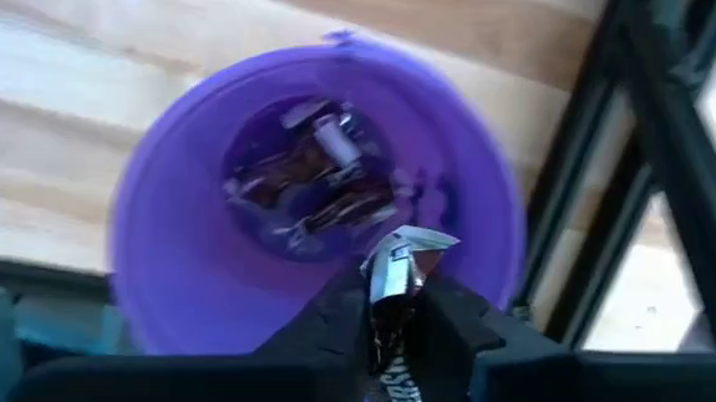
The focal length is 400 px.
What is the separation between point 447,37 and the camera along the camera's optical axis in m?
0.248

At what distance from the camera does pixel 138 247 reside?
14.6 centimetres

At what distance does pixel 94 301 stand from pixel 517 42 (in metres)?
0.314

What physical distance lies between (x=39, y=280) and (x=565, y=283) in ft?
1.149

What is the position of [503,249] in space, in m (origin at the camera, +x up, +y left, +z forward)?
(-0.019, -0.057, 0.159)

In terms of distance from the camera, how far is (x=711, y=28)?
0.230 meters

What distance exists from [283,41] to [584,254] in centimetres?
24.8

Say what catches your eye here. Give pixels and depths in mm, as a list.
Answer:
- purple bowl (318, 202): 229 mm

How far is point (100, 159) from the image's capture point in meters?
0.231

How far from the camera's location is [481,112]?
0.263 meters

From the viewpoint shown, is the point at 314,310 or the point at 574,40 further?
the point at 574,40

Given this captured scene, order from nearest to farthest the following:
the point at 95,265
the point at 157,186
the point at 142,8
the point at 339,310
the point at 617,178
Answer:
1. the point at 339,310
2. the point at 157,186
3. the point at 142,8
4. the point at 95,265
5. the point at 617,178

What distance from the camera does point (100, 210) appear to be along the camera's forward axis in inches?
9.41

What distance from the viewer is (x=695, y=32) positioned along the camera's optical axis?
0.761 feet

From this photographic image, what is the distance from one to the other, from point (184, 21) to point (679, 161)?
0.836 feet

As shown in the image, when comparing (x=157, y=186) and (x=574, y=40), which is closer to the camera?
(x=157, y=186)

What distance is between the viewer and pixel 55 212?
0.770 feet

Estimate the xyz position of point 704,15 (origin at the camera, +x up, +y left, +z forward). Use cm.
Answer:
(10.5, -19.5, 23.0)
